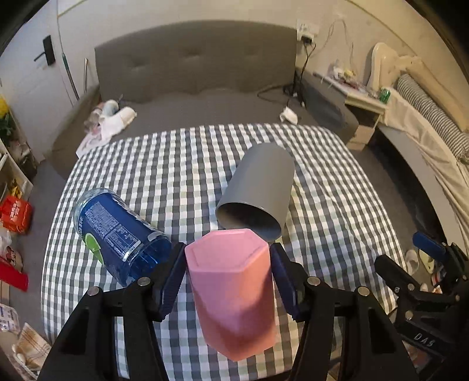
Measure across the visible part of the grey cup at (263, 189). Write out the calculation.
Physical size ≈ 6.5 cm
Edges: (230, 179), (289, 198)
Size in the image = √((289 − 230)² + (198 − 179)²) = 62 px
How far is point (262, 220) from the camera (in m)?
0.212
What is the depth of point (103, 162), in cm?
27.7
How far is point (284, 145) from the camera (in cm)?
29.5
